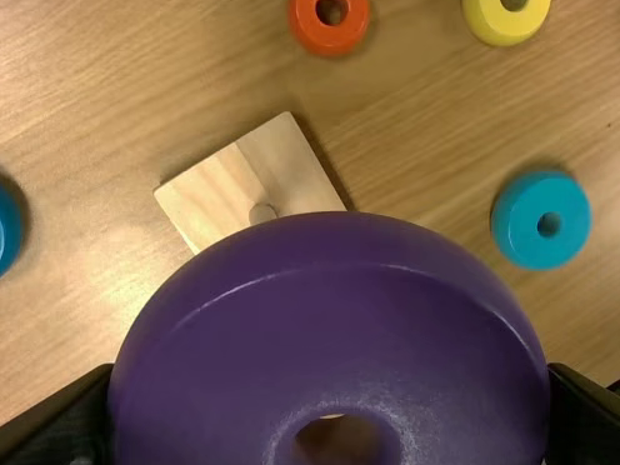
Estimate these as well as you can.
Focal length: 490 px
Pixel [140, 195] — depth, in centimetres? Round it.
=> 27 centimetres.
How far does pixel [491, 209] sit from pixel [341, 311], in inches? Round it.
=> 10 inches.
